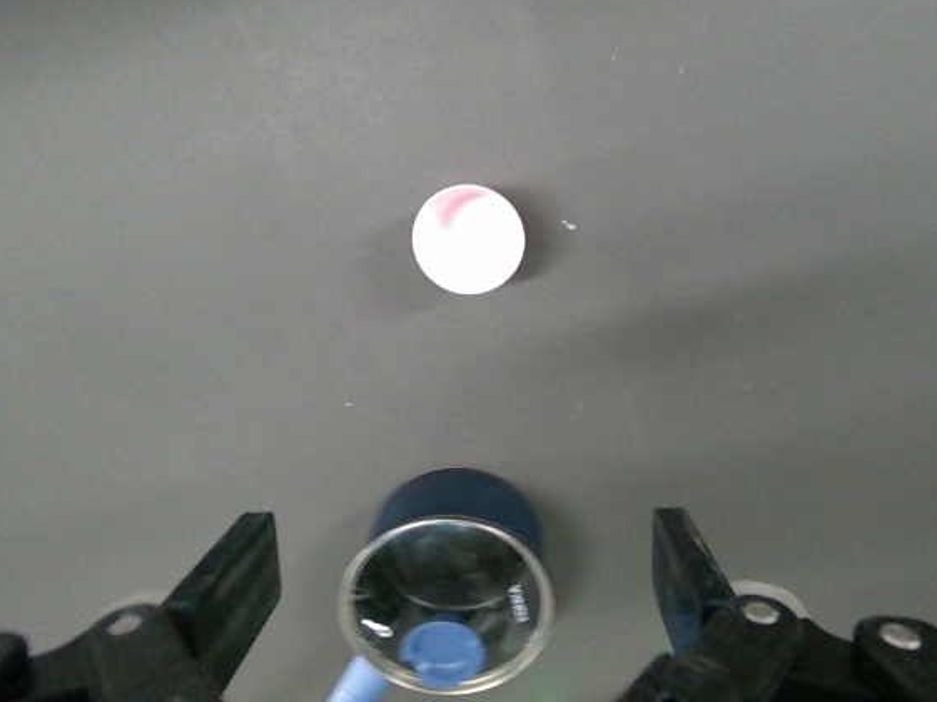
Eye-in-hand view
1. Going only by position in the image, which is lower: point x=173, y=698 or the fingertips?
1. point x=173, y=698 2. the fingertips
1. point x=173, y=698
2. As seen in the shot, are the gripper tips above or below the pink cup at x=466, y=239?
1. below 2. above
1. below
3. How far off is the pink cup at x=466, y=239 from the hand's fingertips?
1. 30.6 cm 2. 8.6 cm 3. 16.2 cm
1. 30.6 cm
